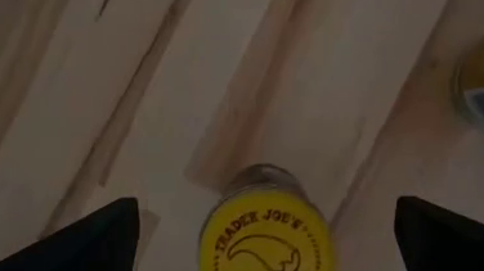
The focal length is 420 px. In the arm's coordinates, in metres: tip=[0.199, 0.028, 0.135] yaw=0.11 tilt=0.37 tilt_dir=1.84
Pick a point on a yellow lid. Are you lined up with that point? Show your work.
Yellow lid: pixel (265, 253)
Where the gripper would land: (268, 203)
Gap right in the picture ≈ -0.001 m
Gap up in the picture ≈ -0.017 m
Picture right, in the arm's axes = (cos(yaw), sin(yaw)) = (cos(0.11), sin(0.11)) = (0.994, 0.110)
Picture up, in the arm's axes = (-sin(yaw), cos(yaw)) = (-0.110, 0.994)
Move = gap right * picture right + gap up * picture up = -0.001 * (0.994, 0.110) + (-0.017) * (-0.110, 0.994) = (0.001, -0.017) m
Target = tip + move = (0.199, 0.028) + (0.001, -0.017) = (0.200, 0.011) m
Length of the move = sqrt(0.001^2 + (-0.017)^2) = 0.017 m
Lined up (within 0.02 m)? 0.017 < 0.02, so yes
